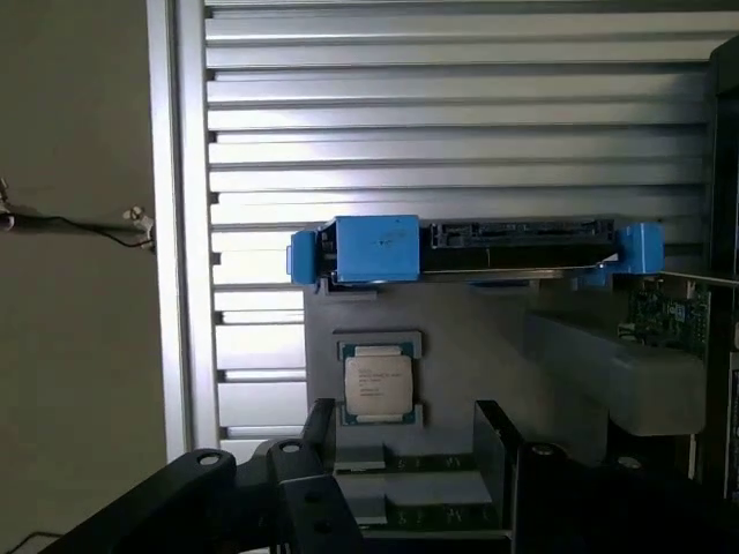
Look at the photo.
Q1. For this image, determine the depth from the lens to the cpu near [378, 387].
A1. Roughly 0.278m.

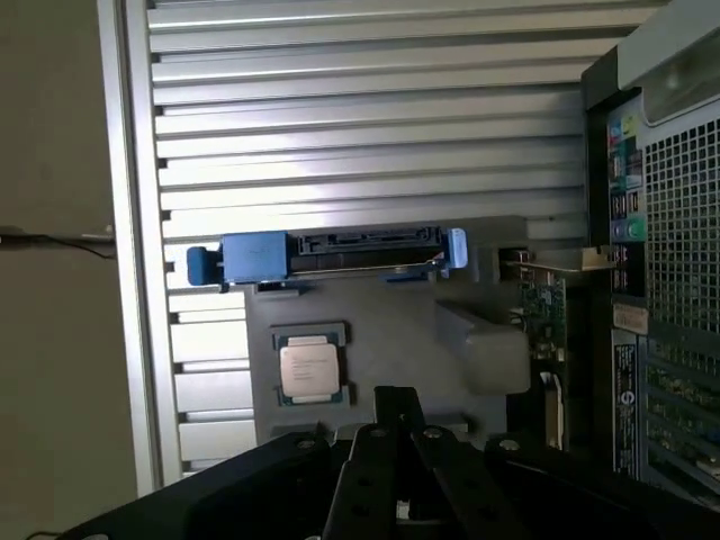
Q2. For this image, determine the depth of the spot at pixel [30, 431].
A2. Roughly 1.186m.

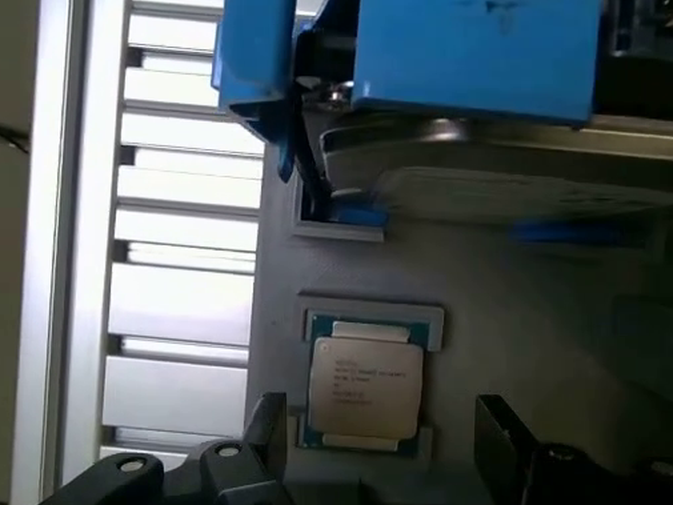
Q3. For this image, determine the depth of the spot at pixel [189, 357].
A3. Roughly 0.216m.

